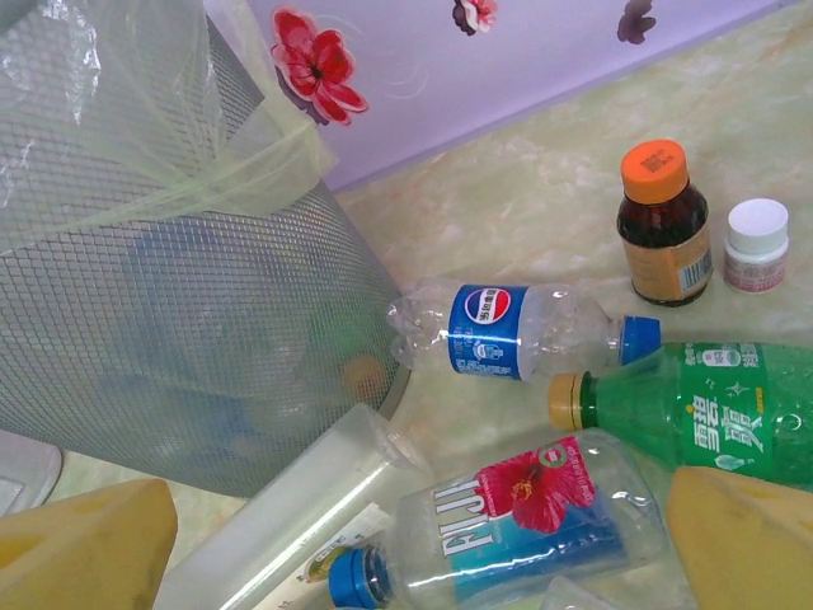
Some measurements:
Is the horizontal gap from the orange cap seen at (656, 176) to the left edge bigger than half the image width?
yes
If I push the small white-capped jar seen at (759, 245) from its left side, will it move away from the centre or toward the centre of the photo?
away from the centre
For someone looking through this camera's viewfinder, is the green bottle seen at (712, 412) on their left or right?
right
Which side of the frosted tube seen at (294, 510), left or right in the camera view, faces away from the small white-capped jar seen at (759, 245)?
left
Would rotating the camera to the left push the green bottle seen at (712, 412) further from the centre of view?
yes
